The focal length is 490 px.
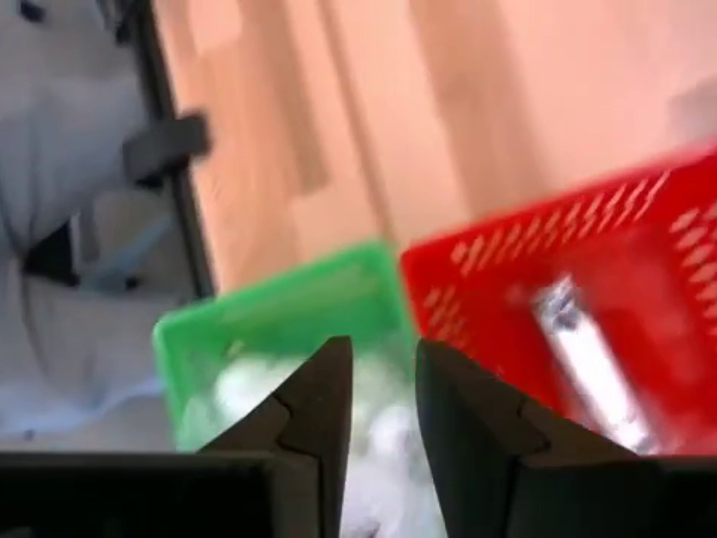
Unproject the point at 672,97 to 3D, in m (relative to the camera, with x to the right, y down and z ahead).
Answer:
(0.130, -0.071, 0.204)

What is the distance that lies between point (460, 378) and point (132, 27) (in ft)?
1.02

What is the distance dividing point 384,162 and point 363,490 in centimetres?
15.0

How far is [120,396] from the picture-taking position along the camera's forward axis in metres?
0.61

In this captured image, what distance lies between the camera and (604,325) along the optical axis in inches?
8.13

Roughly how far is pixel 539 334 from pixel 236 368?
13.6 centimetres

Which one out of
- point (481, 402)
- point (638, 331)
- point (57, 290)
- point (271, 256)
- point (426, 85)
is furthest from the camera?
point (57, 290)

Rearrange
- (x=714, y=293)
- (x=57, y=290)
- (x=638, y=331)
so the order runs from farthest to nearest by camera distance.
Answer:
(x=57, y=290), (x=638, y=331), (x=714, y=293)

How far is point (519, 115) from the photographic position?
22.2cm

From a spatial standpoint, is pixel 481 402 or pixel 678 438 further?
pixel 678 438

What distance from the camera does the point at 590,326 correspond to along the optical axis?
7.98 inches

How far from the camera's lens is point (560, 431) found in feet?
0.21

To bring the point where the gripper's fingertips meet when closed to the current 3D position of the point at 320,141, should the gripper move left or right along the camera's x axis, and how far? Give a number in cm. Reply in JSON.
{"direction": "left", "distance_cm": 2.6}

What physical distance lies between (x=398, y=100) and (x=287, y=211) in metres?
0.08

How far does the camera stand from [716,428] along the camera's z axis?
0.19 m

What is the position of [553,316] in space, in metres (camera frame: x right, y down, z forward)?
(0.080, 0.019, 0.203)

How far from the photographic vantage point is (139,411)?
1243mm

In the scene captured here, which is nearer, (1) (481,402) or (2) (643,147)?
(1) (481,402)

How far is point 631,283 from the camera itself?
205mm

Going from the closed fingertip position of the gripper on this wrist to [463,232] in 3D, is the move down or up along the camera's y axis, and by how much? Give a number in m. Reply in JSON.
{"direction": "up", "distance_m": 0.032}

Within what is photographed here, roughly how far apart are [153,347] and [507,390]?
24.42 inches

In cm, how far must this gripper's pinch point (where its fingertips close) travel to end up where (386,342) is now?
12.1

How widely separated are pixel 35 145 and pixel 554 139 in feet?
2.32

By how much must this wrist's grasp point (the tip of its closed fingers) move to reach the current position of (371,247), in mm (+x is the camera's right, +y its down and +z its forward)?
(-2, -27, 71)

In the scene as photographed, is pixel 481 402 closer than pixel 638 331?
Yes

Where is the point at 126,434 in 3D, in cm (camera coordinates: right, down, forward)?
(-61.8, 43.9, 125.5)

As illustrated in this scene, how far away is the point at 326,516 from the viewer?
6.7cm
